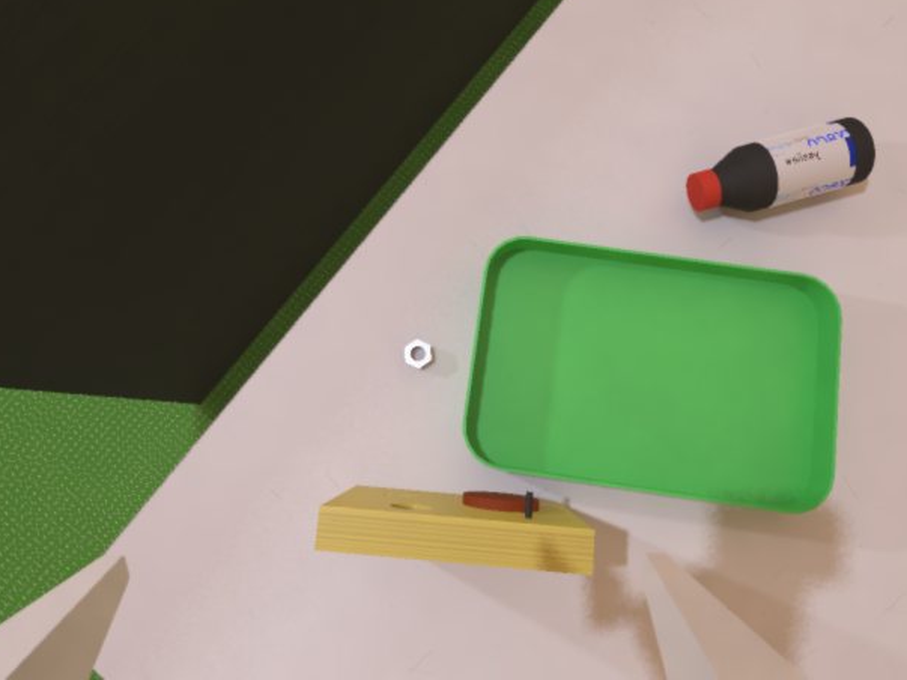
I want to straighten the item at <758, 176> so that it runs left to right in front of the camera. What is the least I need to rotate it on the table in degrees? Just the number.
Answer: 15
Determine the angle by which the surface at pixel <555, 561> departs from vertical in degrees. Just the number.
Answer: 90
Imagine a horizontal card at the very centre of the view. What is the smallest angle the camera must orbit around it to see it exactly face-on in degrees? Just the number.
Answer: 8
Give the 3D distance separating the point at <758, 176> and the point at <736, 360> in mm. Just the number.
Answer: 139
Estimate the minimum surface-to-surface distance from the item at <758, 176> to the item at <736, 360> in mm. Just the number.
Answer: 40
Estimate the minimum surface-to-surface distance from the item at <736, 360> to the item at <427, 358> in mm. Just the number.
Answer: 31
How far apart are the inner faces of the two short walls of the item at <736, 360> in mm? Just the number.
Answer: 262
